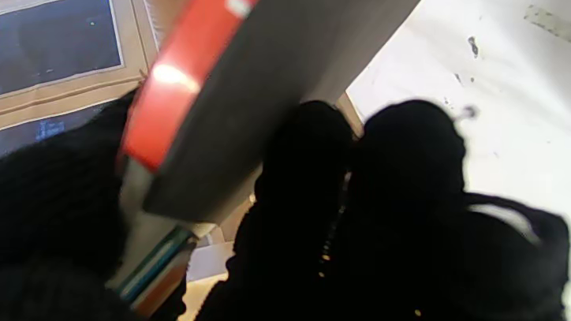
camera range to the spot at x=219, y=251 (millimetres) = 483
which farther the bat handle at x=262, y=30 or the spot at x=480, y=150 = spot at x=480, y=150
line length the spot at x=219, y=251 to the bat handle at x=262, y=30 (millimetres) = 435
